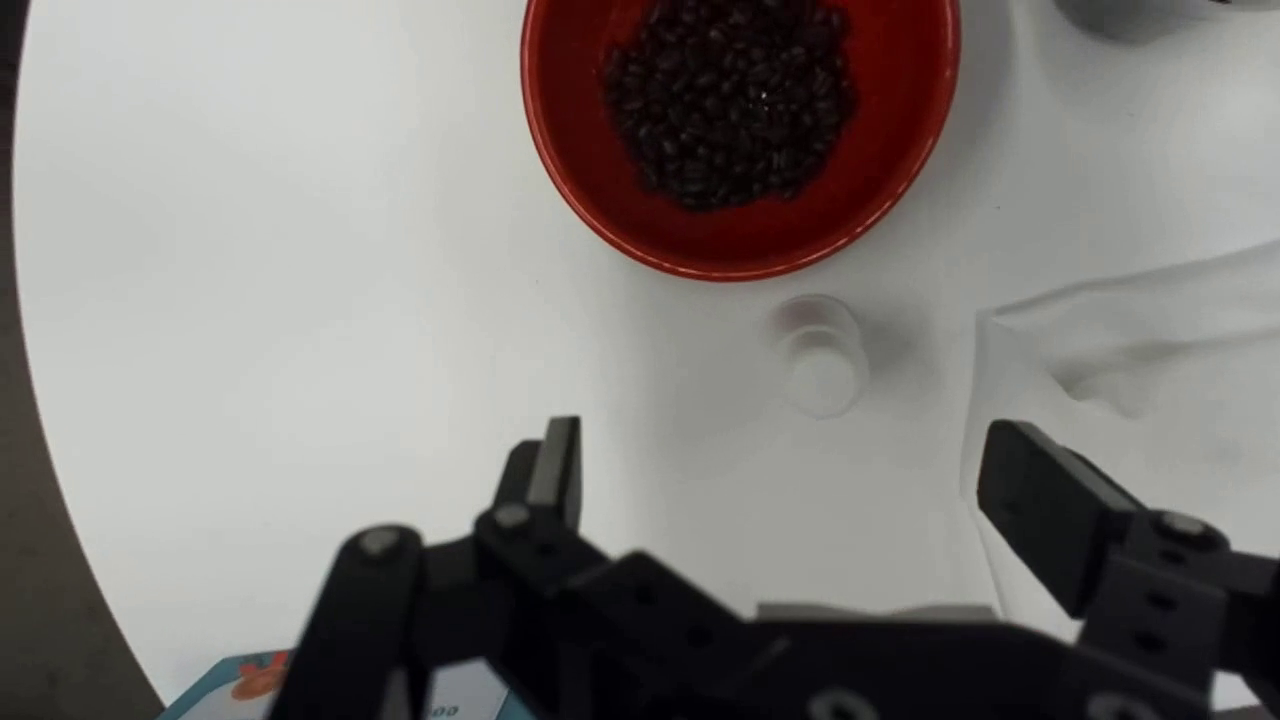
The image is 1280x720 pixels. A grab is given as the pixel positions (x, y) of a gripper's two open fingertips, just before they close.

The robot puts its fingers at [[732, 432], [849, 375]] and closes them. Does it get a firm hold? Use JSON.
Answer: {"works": false, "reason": "finger_hits_object"}

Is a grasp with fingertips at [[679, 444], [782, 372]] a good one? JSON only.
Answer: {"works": false, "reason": "finger_hits_object"}

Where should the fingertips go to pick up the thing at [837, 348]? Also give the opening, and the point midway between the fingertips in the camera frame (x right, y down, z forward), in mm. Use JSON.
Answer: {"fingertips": [[752, 383], [884, 336]], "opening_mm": 57, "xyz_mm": [73, -1, 305]}

